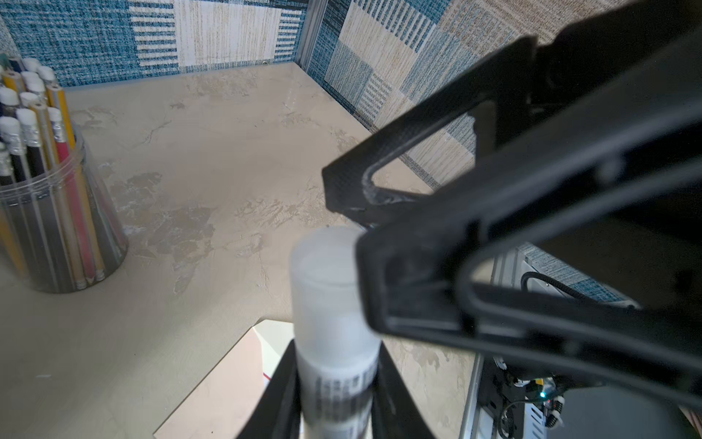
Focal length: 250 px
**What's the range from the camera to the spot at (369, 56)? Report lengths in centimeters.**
63.6 centimeters

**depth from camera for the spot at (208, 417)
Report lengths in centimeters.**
23.2 centimeters

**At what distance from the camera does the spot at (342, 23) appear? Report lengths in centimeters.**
63.7 centimeters

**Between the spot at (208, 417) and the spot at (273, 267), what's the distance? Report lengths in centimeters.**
15.7 centimeters

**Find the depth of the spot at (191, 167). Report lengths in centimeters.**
37.4 centimeters

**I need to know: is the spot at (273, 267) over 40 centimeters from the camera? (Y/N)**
N

